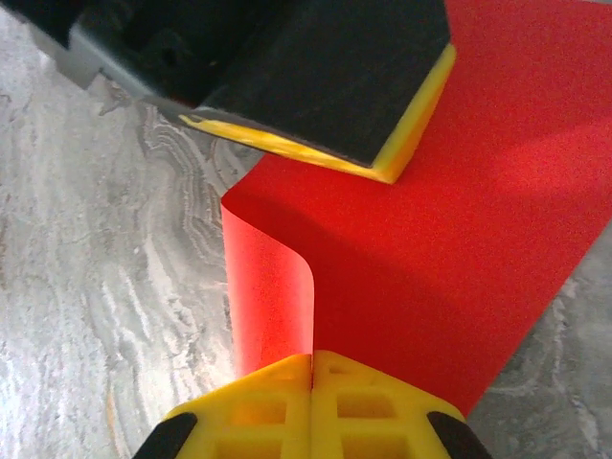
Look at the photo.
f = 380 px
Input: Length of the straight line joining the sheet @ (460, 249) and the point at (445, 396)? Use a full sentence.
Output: The actual distance between the sheet @ (460, 249) and the point at (445, 396) is close to 38 mm.
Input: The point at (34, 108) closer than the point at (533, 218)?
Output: no
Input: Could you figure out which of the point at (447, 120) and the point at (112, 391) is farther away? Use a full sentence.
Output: Comparing how far the point at (447, 120) and the point at (112, 391) are from the camera, the farther is the point at (112, 391).
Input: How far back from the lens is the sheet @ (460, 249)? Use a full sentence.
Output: The camera sees the sheet @ (460, 249) at a depth of 102 mm.
